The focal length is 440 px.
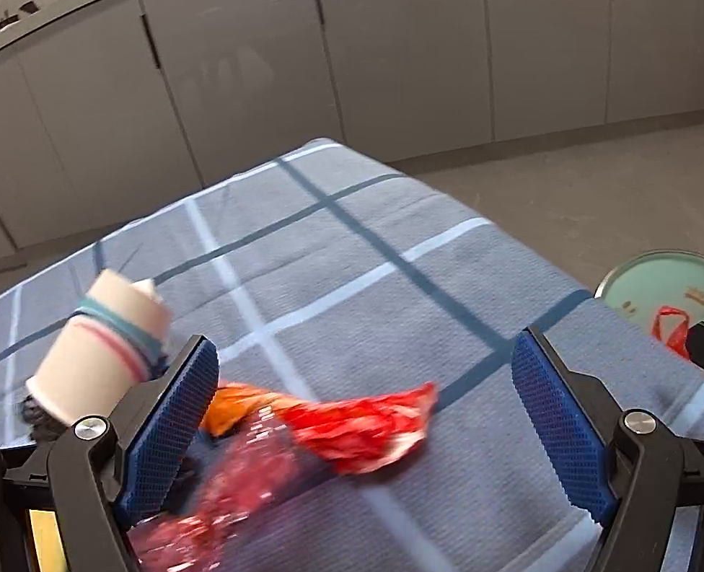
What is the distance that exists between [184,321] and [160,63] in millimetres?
939

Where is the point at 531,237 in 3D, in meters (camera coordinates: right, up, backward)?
(0.436, 0.109, -1.022)

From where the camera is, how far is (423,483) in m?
0.199

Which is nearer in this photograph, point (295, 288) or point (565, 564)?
point (565, 564)

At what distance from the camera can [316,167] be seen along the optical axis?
429 millimetres

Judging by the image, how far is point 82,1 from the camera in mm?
790

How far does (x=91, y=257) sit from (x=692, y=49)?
5.549 ft

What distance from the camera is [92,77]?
941mm

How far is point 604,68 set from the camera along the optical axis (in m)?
1.058

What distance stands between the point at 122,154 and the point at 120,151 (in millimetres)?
12

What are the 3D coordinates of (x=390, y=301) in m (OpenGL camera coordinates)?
(0.025, -0.010, -0.288)

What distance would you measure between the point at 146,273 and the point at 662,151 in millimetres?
1501

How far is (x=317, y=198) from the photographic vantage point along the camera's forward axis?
38.8cm

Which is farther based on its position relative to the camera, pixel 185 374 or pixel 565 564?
pixel 565 564

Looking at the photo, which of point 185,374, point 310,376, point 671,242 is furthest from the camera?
point 671,242

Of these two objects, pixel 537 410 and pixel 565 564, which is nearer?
pixel 537 410

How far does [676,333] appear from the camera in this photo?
16.61 inches

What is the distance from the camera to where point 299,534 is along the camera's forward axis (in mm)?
190

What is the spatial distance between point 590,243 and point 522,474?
937 mm

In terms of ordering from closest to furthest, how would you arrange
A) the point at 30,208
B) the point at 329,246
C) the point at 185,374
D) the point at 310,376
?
1. the point at 185,374
2. the point at 310,376
3. the point at 329,246
4. the point at 30,208

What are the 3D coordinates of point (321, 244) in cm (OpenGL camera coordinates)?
(-2.4, 3.2, -34.4)

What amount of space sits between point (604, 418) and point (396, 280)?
0.227m

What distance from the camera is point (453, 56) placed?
3.353 feet
